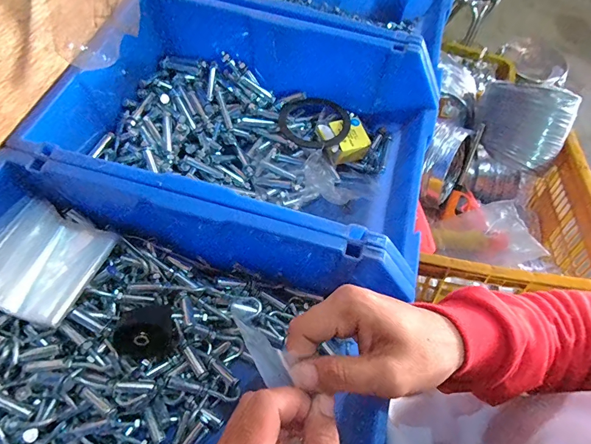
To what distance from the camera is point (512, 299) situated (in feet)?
0.987

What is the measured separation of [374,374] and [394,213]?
28.6 centimetres

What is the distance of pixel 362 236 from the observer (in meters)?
0.327

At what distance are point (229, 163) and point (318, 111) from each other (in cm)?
16.3

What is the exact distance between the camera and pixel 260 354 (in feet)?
1.341

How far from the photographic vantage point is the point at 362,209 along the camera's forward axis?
20.22 inches

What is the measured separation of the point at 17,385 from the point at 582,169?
0.866 metres

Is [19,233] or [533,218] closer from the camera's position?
[19,233]

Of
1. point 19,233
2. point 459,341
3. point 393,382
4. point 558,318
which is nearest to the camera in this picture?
point 393,382

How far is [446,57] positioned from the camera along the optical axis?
106.8cm

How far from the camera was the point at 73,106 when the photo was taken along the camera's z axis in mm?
418

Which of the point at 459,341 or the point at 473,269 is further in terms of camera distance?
the point at 473,269

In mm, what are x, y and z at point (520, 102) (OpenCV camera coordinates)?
(399, -212, 621)

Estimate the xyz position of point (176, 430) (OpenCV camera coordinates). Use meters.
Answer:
(-0.129, 0.225, 0.378)

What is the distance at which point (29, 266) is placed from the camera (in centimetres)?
37.4

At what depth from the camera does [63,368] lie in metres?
0.345

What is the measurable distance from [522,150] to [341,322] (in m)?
0.590

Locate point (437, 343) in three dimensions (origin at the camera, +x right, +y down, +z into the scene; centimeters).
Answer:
(9.5, 8.1, 23.3)

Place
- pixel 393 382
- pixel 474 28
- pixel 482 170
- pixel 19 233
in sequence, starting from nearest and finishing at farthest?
pixel 393 382
pixel 19 233
pixel 482 170
pixel 474 28

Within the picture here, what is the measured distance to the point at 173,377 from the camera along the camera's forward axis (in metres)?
0.375

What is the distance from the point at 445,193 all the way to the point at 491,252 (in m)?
0.165

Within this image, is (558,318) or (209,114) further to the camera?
(209,114)

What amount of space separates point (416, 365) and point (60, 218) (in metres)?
0.401
